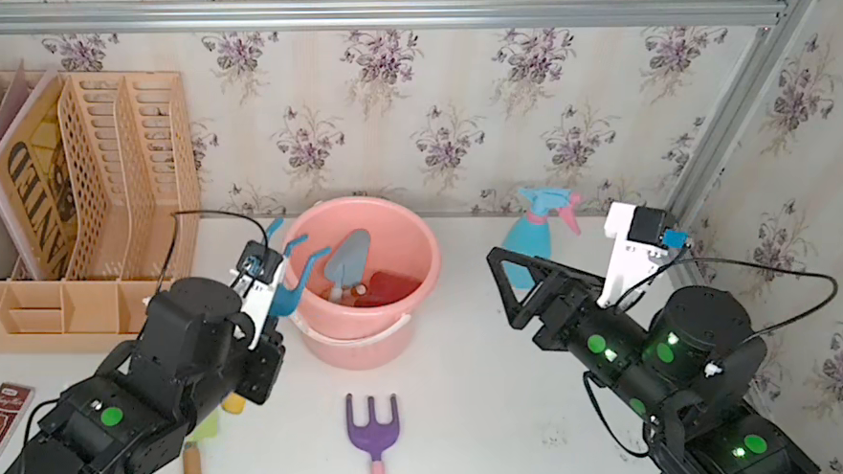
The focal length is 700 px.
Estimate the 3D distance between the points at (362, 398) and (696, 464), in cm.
53.2
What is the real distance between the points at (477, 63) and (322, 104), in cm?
24.7
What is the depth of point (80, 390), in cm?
53.4
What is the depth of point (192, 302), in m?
0.528
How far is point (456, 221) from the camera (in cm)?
124.0
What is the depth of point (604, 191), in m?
1.254
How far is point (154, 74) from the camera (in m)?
1.048
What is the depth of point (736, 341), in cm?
48.5
